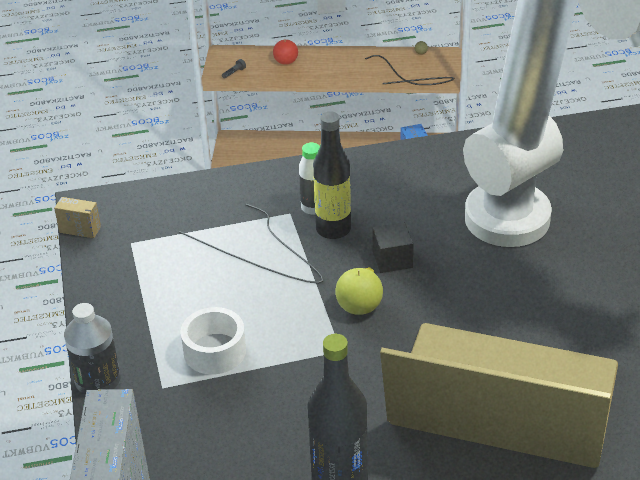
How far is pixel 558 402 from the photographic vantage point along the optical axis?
1.68 meters

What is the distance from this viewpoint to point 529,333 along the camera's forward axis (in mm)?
1992

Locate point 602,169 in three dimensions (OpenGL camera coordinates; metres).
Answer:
(0.502, 0.125, -2.291)

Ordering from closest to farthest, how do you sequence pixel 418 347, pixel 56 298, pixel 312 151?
pixel 418 347, pixel 312 151, pixel 56 298

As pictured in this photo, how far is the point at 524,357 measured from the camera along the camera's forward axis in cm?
193.8

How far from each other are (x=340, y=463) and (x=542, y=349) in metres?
0.44

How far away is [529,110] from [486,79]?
7.078 ft

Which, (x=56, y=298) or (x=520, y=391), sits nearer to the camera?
(x=520, y=391)

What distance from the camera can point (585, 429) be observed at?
67.51 inches

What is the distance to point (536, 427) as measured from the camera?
5.735 feet

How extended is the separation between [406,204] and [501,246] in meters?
0.19

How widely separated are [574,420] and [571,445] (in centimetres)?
6.9

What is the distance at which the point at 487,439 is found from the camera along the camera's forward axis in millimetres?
1814

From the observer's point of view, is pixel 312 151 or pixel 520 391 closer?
pixel 520 391

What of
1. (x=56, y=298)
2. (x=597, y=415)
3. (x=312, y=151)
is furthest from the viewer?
(x=56, y=298)

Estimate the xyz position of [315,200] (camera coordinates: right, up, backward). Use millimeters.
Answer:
(-7, 66, -2144)

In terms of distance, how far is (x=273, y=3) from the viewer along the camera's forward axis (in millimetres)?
4491

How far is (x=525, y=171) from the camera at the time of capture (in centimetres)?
204.8

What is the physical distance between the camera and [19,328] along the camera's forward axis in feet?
10.90

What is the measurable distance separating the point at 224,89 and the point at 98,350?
5.882ft

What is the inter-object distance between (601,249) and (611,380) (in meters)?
0.30

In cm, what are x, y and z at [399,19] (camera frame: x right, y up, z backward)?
(27.1, 75.0, -438.6)
